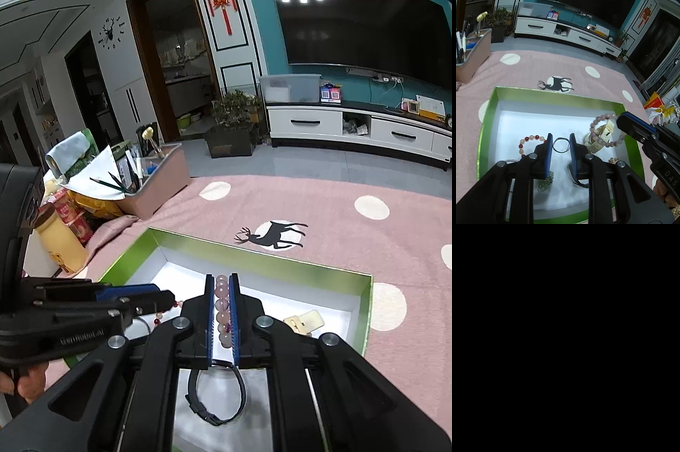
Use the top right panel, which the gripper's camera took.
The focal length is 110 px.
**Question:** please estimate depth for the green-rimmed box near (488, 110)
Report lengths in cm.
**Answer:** 11.6 centimeters.

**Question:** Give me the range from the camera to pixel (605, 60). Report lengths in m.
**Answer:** 1.831 meters.

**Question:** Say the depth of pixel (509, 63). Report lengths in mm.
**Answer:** 268 millimeters.

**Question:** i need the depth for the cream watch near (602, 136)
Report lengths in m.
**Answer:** 0.181 meters.

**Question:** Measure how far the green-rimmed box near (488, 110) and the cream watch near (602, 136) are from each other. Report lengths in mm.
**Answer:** 188 millimeters.

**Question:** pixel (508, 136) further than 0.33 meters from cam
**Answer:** No.

